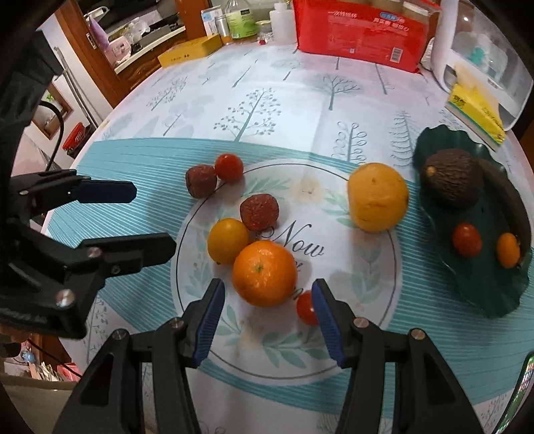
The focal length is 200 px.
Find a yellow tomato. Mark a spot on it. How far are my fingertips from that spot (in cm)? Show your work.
Where the fingertips would meet: at (269, 285), depth ≈ 12.9 cm
Yellow tomato: at (228, 245), depth ≈ 14.3 cm
Forward = object depth − fingertip depth = 14.3 − 12.9 = 1.4 cm
Right of the fingertips ≈ -2.9 cm
Down from the fingertips ≈ -2.5 cm
Distance = √(forward² + right² + down²) = √(1.4² + (-2.9)² + (-2.5)²) = 4.1 cm
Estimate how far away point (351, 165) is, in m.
0.186
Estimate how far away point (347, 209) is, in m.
0.169
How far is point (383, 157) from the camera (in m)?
0.185
